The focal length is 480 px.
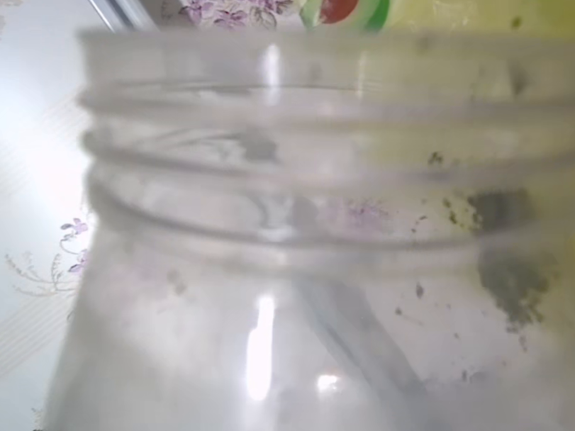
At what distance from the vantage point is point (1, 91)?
0.412 meters

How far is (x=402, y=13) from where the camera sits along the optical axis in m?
0.223

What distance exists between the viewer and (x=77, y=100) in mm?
415

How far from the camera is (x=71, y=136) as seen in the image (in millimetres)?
424

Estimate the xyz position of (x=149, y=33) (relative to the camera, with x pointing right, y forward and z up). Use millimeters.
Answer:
(-101, 367, 128)

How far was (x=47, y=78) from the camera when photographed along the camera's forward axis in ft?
1.356

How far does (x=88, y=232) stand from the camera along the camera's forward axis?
442 mm

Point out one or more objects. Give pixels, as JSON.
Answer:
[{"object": "clear uncapped jar", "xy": [335, 303]}]

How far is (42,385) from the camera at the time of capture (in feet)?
1.521

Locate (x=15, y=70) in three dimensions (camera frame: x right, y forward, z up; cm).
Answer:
(-21.9, 41.0, 11.1)

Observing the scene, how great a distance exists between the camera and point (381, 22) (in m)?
0.228

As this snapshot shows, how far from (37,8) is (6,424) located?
0.346 meters
